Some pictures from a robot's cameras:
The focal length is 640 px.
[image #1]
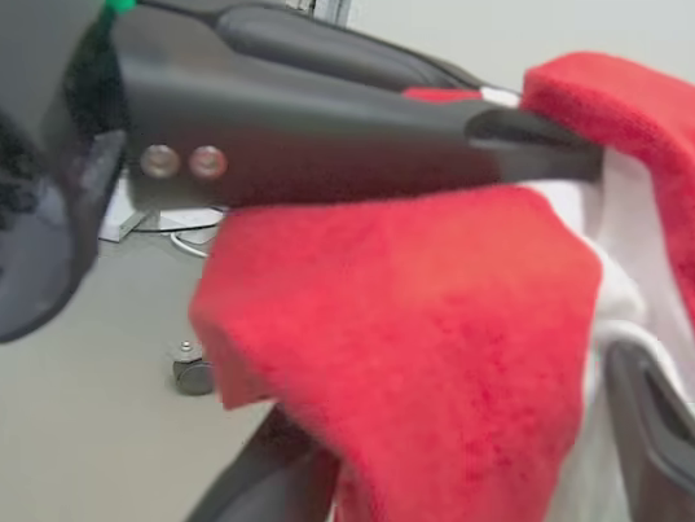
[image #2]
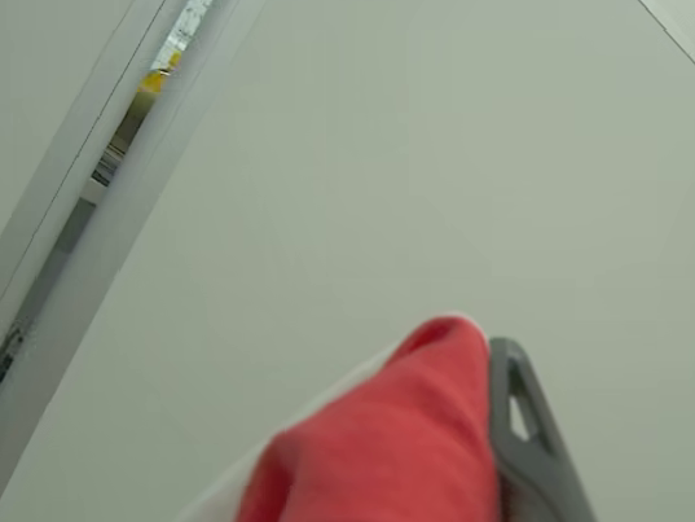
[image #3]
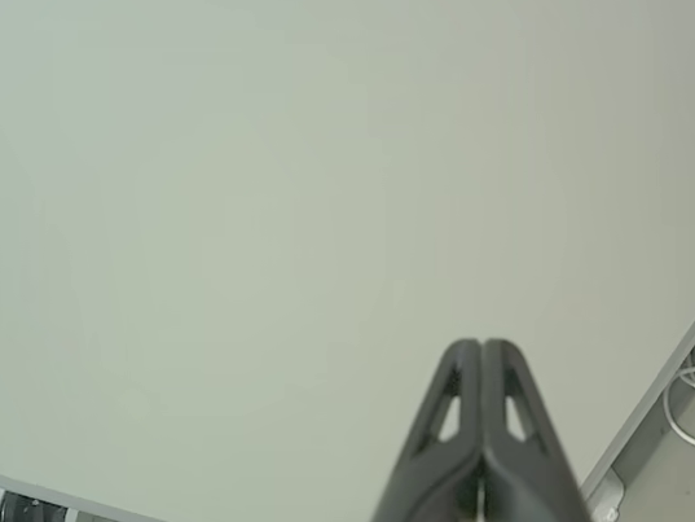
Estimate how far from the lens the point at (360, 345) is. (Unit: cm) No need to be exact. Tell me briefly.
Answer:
Somewhere near 79 centimetres.
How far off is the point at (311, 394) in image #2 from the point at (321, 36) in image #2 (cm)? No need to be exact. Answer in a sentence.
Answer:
My estimate is 31 centimetres.
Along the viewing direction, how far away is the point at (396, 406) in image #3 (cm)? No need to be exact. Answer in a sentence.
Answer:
It's 82 centimetres away.
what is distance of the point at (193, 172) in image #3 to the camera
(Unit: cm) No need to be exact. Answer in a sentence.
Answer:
The point at (193, 172) in image #3 sits about 73 centimetres away.
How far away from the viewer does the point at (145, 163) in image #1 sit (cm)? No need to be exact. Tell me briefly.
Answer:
Maybe 9 centimetres.
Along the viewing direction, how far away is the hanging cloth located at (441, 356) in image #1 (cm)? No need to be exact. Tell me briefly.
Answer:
8 centimetres, roughly.
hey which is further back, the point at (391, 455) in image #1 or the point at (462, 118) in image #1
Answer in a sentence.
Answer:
The point at (462, 118) in image #1 sits farther back.
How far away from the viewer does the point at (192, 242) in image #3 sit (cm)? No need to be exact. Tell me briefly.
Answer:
Roughly 76 centimetres.
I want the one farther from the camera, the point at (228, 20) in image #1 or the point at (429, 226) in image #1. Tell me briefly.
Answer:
The point at (228, 20) in image #1.
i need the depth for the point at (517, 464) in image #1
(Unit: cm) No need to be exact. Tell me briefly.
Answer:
Close to 8 centimetres.
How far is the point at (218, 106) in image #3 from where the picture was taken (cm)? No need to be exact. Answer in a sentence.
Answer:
That's 70 centimetres.
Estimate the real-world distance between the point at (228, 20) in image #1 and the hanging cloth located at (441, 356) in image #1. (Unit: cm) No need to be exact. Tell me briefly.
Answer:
7 centimetres
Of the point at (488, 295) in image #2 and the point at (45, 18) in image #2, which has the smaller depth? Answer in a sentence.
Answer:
The point at (45, 18) in image #2 sits closer.
